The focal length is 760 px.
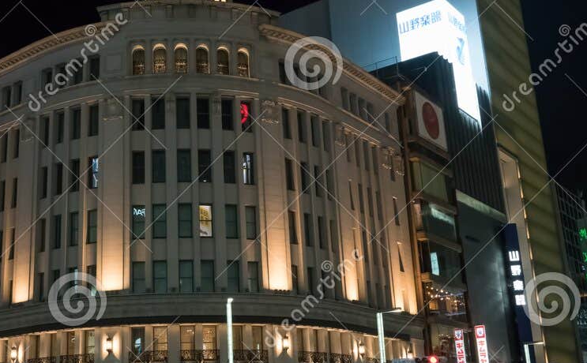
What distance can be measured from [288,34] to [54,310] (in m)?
24.0

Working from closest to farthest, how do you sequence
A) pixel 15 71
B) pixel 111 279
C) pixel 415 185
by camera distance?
pixel 111 279 → pixel 15 71 → pixel 415 185

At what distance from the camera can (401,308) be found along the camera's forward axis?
56.3 meters

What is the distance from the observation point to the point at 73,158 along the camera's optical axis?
155ft

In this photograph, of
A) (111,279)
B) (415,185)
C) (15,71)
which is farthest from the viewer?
(415,185)

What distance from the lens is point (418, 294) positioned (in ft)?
195

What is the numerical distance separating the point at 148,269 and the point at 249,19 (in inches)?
718

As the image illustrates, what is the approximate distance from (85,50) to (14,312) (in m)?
17.3

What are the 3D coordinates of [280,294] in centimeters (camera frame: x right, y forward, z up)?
(-78, 4518, -668)

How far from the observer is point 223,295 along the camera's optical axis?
4382cm

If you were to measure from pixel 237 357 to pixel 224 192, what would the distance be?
984cm

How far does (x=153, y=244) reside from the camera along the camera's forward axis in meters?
44.5

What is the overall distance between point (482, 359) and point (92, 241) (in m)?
34.1

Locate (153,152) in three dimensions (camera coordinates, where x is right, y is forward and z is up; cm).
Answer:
(-863, 4659, 180)

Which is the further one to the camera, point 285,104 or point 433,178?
point 433,178

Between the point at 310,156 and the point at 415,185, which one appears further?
the point at 415,185

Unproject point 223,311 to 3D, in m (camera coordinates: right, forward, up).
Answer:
(-3.97, 43.30, -7.40)

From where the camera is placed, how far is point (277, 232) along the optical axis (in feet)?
153

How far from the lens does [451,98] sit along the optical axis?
241 feet

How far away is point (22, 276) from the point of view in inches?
1797

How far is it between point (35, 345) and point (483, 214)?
4459 centimetres

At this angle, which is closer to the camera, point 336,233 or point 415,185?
point 336,233

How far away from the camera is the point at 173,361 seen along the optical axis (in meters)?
42.1
